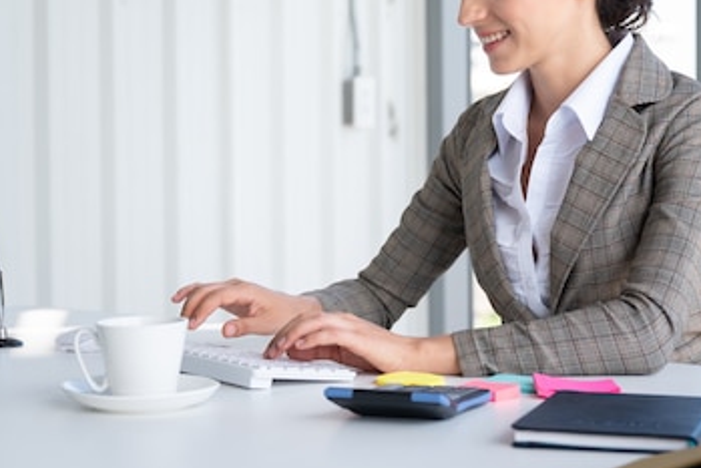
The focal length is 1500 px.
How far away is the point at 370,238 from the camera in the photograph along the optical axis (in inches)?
147

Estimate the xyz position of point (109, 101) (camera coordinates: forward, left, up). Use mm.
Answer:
(2970, 480, 264)

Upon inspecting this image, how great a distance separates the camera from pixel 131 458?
111cm

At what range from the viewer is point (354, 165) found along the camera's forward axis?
3661 millimetres

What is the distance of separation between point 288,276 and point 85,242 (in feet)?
2.22

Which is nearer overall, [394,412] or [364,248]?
[394,412]

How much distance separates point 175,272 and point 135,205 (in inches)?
7.7

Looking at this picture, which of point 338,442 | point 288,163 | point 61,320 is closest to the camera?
point 338,442

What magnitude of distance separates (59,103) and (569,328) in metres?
1.53

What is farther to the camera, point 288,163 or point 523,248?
point 288,163

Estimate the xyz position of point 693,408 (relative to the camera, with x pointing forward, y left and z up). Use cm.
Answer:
(122, -28, -14)

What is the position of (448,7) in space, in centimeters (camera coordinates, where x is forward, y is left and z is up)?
(386, -25, 59)

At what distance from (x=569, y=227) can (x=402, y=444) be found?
2.58 feet

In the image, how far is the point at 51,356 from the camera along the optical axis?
163 cm

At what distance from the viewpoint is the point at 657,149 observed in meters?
1.86

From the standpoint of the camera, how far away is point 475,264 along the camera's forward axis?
2026mm

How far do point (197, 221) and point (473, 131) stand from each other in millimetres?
1228

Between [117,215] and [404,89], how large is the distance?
1070 mm

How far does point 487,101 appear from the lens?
84.8 inches

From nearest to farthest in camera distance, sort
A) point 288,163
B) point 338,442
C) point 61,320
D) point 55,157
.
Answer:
point 338,442
point 61,320
point 55,157
point 288,163

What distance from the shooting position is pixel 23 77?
9.09 feet

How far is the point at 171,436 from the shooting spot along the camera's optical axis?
1192 mm

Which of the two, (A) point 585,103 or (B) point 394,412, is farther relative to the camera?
(A) point 585,103
